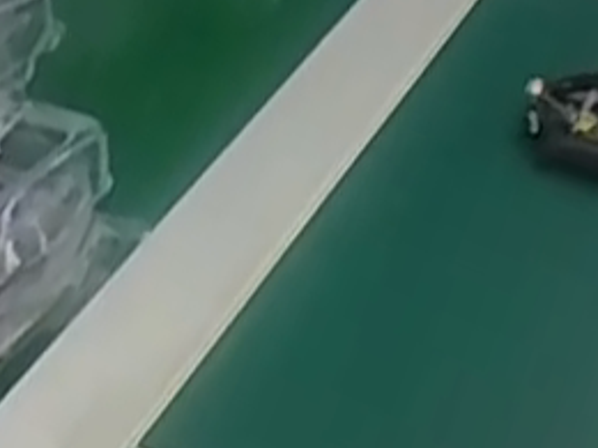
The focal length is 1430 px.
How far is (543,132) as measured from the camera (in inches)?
19.36

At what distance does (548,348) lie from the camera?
0.53m

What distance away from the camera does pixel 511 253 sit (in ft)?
1.67

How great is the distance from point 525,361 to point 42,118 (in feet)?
0.69

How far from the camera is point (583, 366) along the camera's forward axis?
0.53 m

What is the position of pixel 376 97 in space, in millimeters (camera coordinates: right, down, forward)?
(30, -49, 552)

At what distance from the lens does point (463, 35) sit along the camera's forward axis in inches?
23.76

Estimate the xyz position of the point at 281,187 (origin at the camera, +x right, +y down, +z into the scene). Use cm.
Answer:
(-0.6, -1.3, 51.5)

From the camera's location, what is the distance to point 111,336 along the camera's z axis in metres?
0.43

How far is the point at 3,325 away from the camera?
1.310 feet

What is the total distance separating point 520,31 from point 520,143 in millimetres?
123

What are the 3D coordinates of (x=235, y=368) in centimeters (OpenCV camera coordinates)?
(-2.4, 5.6, 55.8)

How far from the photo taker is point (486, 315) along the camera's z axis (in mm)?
528

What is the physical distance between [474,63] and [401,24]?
47 mm

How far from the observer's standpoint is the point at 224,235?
48.9 centimetres
